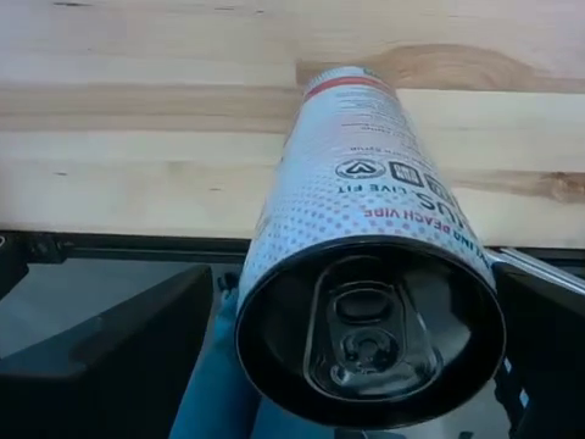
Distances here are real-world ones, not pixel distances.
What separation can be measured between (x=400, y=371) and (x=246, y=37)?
0.175 m

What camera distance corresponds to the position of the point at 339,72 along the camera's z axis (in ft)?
0.629

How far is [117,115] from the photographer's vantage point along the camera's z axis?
22.8 centimetres

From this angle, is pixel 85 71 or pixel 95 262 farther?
pixel 95 262

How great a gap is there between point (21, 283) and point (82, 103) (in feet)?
0.527

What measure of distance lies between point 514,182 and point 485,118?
0.047 metres

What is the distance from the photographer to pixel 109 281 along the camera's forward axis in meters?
0.295

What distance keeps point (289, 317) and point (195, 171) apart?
175 millimetres

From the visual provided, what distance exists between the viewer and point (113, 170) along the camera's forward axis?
24.6 cm

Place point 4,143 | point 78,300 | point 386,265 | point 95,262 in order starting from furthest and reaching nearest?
point 78,300 → point 95,262 → point 4,143 → point 386,265

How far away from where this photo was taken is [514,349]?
8.9 cm

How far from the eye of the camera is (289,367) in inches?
3.43

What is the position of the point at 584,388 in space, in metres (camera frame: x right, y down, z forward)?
(0.054, 0.031, 0.068)

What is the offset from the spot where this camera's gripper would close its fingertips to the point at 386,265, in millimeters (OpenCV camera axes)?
(1, -10, -29)

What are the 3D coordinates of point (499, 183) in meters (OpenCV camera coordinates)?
(0.125, -0.022, 0.231)

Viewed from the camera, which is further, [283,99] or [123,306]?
[283,99]

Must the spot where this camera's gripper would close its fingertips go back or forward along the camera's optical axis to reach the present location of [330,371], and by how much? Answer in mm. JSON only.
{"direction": "back", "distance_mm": 22}

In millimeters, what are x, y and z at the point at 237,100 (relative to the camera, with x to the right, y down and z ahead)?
(-30, -64, 217)

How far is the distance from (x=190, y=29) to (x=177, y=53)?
0.046 feet

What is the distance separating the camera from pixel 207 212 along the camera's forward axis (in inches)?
10.07

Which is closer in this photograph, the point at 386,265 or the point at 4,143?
the point at 386,265

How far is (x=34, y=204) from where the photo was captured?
264mm

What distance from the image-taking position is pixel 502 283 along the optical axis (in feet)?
0.306

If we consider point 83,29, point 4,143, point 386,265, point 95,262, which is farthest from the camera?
point 95,262

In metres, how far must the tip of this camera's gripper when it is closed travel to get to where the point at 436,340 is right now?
0.028

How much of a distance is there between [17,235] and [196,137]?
0.487 feet

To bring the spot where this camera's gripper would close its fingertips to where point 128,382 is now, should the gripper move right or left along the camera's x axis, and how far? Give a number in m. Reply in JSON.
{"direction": "left", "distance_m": 0.047}
